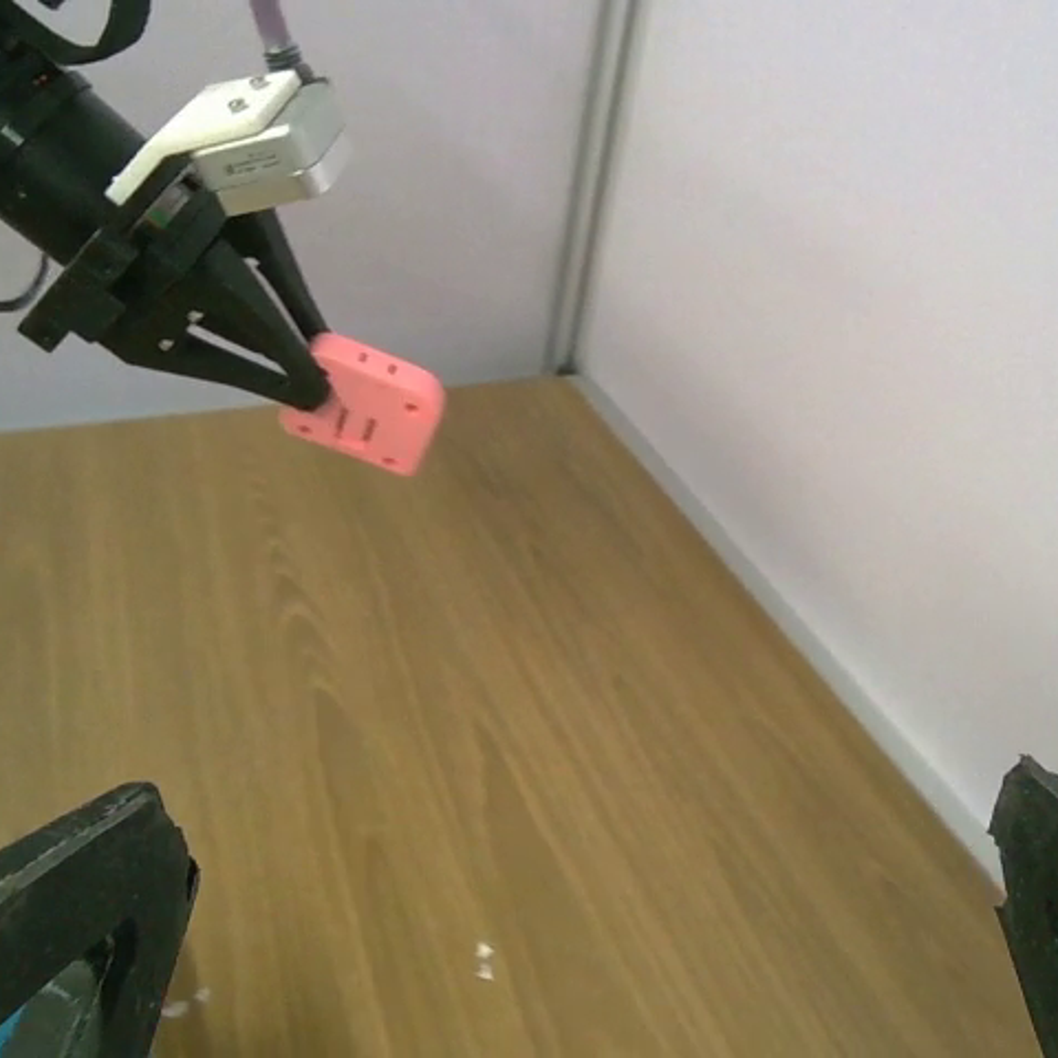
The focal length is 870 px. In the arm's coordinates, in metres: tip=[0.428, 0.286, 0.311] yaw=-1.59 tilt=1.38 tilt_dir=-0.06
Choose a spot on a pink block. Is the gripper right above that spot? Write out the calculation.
Pink block: pixel (380, 417)
Spot straight below the gripper: below the picture
Offset right in the picture ≈ -0.070 m
Offset up in the picture ≈ 0.270 m
Picture right, in the arm's axes = (cos(yaw), sin(yaw)) = (cos(-1.59), sin(-1.59)) = (-0.019, -1.000)
Picture up, in the arm's axes = (-sin(yaw), cos(yaw)) = (1.000, -0.019)
Move = offset right × picture right + offset up × picture up = -0.070 × (-0.019, -1.000) + 0.270 × (1.000, -0.019) = (0.271, 0.065) m
Target = tip + move = (0.428, 0.286) + (0.271, 0.065) = (0.699, 0.351) m
Length of the move = √(0.271² + 0.065²) = 0.279 m
Lined up (within 0.02 m)? 0.279 ≥ 0.02, so no
